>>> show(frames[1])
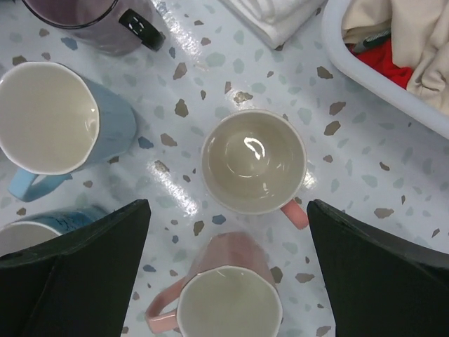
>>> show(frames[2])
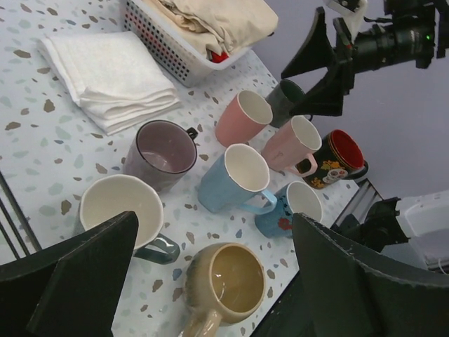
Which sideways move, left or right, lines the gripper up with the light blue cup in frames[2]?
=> right
